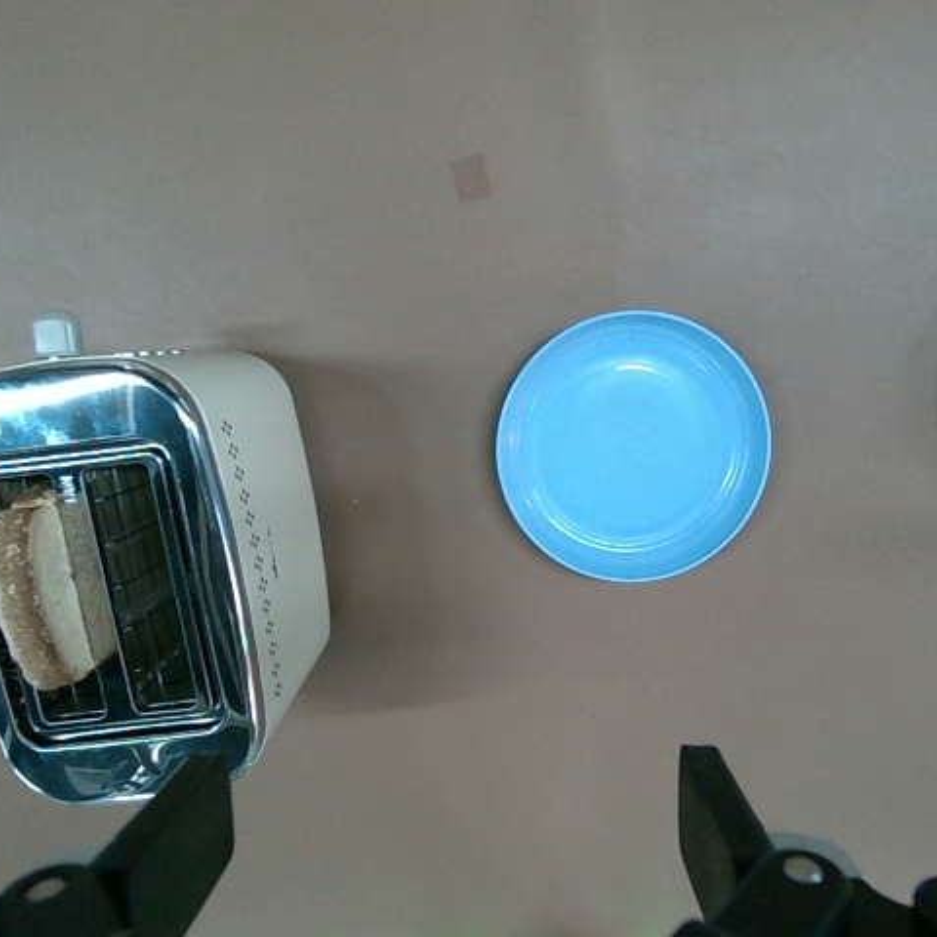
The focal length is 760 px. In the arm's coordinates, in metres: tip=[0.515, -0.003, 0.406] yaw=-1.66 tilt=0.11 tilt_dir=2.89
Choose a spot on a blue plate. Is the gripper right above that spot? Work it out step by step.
Blue plate: at (633, 428)
Going straight down, the gripper lands at: (503, 455)
Offset right in the picture: about 0.096 m
Offset up in the picture: about 0.015 m
Picture right, in the arm's axes = (cos(yaw), sin(yaw)) = (cos(-1.66), sin(-1.66)) = (-0.089, -0.996)
Picture up, in the arm's axes = (-sin(yaw), cos(yaw)) = (0.996, -0.089)
Move = offset right * picture right + offset up * picture up = 0.096 * (-0.089, -0.996) + 0.015 * (0.996, -0.089) = (0.006, -0.097) m
Target = tip + move = (0.515, -0.003) + (0.006, -0.097) = (0.521, -0.100) m
Length of the move = sqrt(0.006^2 + (-0.097)^2) = 0.097 m
Lined up (within 0.02 m)? 0.097 >= 0.02, so no
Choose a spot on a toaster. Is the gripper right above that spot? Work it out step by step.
Toaster: at (178, 449)
Going straight down, the gripper lands at: (503, 455)
Offset right in the picture: about -0.164 m
Offset up in the picture: about 0.034 m
Picture right, in the arm's axes = (cos(yaw), sin(yaw)) = (cos(-1.66), sin(-1.66)) = (-0.089, -0.996)
Picture up, in the arm's axes = (-sin(yaw), cos(yaw)) = (0.996, -0.089)
Move = offset right * picture right + offset up * picture up = -0.164 * (-0.089, -0.996) + 0.034 * (0.996, -0.089) = (0.048, 0.160) m
Target = tip + move = (0.515, -0.003) + (0.048, 0.160) = (0.563, 0.157) m
Length of the move = sqrt(0.048^2 + 0.160^2) = 0.167 m
Lined up (within 0.02 m)? 0.167 >= 0.02, so no
